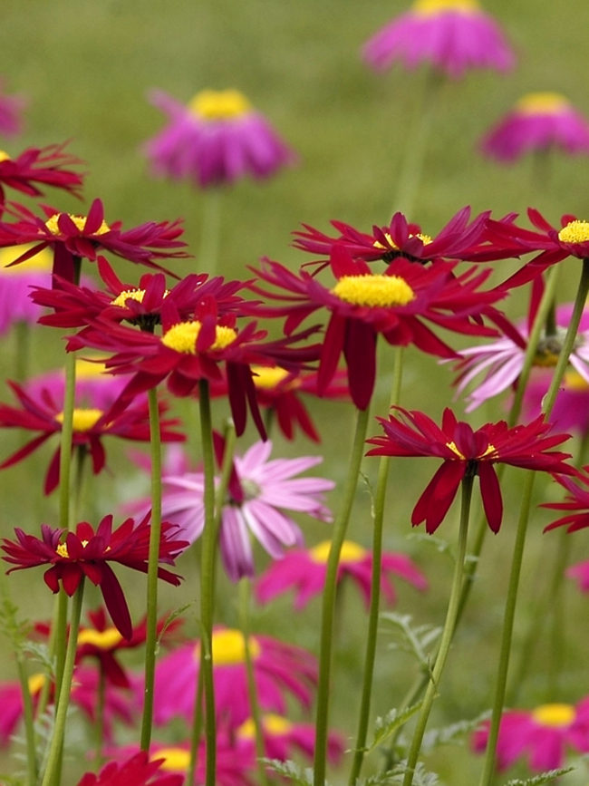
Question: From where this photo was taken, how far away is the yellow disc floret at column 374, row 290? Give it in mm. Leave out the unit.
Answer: 506

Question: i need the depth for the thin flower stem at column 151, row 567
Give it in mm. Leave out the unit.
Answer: 499

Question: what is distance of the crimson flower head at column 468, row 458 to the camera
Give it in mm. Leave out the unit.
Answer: 512

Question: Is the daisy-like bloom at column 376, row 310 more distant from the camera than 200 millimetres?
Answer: Yes.

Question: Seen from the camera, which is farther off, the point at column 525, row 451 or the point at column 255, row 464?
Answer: point at column 255, row 464

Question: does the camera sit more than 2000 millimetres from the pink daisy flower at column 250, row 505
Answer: No.

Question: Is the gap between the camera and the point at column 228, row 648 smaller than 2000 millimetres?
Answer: Yes.

